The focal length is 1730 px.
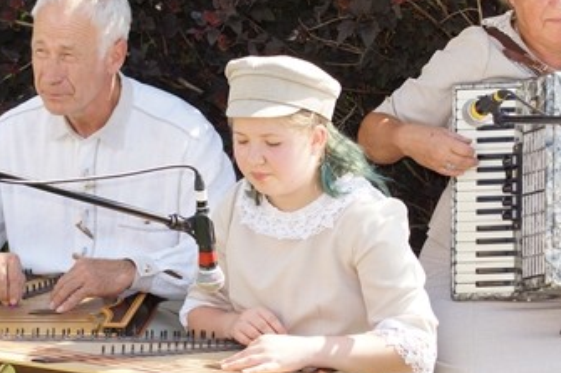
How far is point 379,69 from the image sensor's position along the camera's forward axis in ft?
17.8

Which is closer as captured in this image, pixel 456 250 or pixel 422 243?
pixel 456 250

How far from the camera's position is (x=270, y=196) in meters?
4.22

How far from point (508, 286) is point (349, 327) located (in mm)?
556

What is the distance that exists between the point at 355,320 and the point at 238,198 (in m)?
0.44

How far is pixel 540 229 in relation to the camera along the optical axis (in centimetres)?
443

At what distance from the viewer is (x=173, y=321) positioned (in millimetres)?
4737

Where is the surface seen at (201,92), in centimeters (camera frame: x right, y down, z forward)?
(-25, -30, 557)

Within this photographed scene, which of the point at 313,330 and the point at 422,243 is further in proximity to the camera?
the point at 422,243

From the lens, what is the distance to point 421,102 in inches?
192

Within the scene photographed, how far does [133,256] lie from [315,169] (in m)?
0.83

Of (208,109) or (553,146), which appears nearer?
(553,146)

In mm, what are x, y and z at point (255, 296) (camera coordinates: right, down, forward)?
(-62, 273, 4259)

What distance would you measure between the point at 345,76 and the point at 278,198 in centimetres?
132

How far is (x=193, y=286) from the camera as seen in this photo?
14.7 feet

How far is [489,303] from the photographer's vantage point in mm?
4613

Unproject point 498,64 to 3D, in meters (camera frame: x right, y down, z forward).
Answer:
(0.60, -0.33, 4.77)

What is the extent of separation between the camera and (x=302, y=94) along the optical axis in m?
4.04

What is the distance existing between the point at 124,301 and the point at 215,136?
64 cm

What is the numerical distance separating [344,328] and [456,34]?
1.42 m

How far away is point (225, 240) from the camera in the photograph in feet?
14.2
